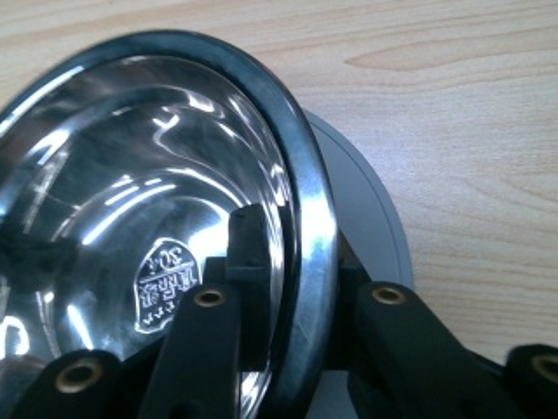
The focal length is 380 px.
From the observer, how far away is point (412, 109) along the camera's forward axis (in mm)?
148

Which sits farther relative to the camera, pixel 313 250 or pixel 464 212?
pixel 464 212

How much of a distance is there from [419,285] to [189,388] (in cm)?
9.9

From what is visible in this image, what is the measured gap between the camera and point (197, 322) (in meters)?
0.063

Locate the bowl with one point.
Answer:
(142, 217)

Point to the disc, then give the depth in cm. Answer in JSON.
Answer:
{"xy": [374, 199], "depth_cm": 13.5}

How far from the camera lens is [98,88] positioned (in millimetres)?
130

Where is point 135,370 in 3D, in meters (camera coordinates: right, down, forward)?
(-0.024, 0.026, 0.060)

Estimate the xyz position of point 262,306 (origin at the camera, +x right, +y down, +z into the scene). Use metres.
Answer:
(-0.003, 0.019, 0.075)

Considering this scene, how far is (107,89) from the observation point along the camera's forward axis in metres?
0.131

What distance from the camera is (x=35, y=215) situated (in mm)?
153

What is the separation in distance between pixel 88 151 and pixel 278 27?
0.099 metres

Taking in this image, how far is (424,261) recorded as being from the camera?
13.2 centimetres

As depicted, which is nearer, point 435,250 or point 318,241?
point 318,241

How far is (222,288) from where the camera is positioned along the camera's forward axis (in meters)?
0.073

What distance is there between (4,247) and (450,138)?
0.592ft

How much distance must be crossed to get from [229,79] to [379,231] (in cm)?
7.3

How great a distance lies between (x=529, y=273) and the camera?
4.96 inches

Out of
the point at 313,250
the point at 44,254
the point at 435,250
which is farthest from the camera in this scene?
the point at 44,254
